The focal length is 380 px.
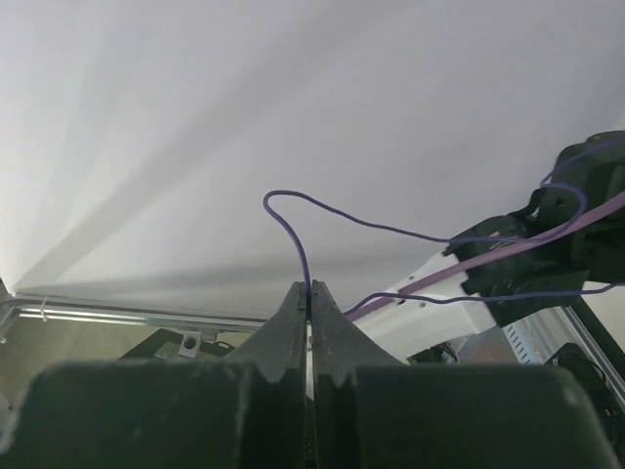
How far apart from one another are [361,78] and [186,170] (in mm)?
285

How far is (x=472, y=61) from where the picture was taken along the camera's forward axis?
0.484 meters

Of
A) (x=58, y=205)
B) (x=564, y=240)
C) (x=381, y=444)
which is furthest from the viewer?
(x=58, y=205)

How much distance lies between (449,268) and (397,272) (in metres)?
0.442

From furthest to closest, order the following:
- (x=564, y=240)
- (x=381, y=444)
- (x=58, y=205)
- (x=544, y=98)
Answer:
(x=58, y=205), (x=544, y=98), (x=564, y=240), (x=381, y=444)

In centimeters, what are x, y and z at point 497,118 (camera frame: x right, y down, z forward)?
(26.2, -17.3, 53.9)

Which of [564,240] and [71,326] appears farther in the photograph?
[71,326]

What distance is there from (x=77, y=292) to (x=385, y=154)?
0.638 metres

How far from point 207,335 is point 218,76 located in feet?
1.744

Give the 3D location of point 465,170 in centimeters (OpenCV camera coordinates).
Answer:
(23.8, -10.8, 59.5)

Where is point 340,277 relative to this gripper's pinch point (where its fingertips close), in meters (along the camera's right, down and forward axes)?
(0.053, 0.057, 0.596)

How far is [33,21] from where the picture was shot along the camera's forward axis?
0.431m

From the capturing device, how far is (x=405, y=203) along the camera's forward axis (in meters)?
0.633

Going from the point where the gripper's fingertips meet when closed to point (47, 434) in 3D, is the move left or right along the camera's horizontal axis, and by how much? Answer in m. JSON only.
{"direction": "left", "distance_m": 0.020}

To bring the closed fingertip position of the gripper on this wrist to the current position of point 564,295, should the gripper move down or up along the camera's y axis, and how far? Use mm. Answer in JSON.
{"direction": "down", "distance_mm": 25}

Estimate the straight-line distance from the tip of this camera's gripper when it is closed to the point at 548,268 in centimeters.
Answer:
21.6

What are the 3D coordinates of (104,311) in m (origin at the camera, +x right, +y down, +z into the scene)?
(-0.417, 0.143, 0.756)

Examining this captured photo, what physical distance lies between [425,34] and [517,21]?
4.37 inches

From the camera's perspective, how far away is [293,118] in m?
0.524

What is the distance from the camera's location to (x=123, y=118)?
512mm

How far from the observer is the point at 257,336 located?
8.9 centimetres

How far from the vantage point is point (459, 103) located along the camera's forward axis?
20.51 inches

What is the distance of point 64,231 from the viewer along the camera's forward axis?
0.637m

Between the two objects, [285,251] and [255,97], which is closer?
[255,97]

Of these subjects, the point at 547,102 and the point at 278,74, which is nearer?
the point at 278,74

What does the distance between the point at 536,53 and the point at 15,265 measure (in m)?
0.896

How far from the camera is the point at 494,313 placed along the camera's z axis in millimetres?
300
